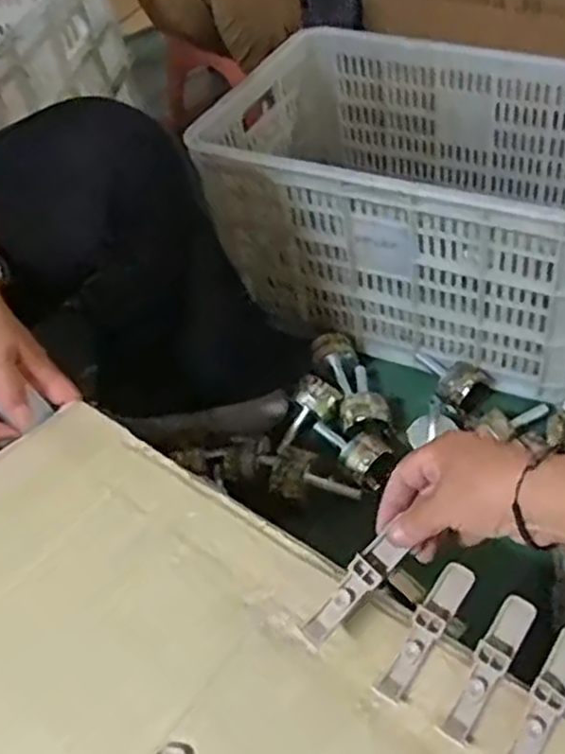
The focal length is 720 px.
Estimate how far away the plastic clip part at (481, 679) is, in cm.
44.5
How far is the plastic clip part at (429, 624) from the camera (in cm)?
46.3
